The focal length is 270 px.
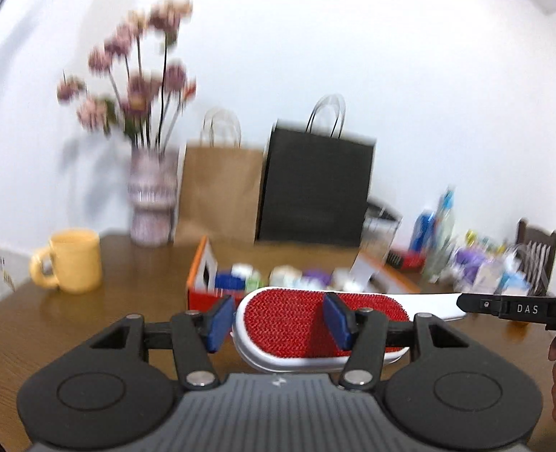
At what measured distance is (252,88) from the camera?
2.155 feet

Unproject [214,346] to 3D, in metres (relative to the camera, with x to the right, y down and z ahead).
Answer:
(-0.024, 0.046, 0.093)

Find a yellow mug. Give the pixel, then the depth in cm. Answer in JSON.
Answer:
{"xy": [75, 260], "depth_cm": 32.5}

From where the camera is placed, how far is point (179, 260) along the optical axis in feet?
1.799

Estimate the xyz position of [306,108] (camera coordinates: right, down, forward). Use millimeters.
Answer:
(76, -321, 683)

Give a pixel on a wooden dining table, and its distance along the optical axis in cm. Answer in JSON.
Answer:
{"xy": [120, 281], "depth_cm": 40.4}

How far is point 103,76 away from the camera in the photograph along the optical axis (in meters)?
0.590

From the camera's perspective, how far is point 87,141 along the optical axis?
25.00 inches

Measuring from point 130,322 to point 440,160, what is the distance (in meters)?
0.926

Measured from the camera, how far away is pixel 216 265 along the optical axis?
0.522m

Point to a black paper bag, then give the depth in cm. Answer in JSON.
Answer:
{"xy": [314, 187], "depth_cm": 62.6}

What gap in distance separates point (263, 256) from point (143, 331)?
0.453 m

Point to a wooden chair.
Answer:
[538,252]

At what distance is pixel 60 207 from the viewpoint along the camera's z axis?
0.662 meters

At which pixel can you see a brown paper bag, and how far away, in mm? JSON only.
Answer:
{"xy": [219, 195], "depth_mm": 648}

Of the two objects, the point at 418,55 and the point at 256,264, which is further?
the point at 418,55

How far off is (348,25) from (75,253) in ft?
2.931

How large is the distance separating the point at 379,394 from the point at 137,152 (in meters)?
0.651

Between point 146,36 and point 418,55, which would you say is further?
point 418,55

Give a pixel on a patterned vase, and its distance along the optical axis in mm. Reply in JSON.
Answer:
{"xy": [152, 205], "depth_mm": 585}

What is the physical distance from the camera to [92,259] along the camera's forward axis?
356 mm

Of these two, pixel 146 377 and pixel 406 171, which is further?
pixel 406 171

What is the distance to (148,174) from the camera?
564 millimetres
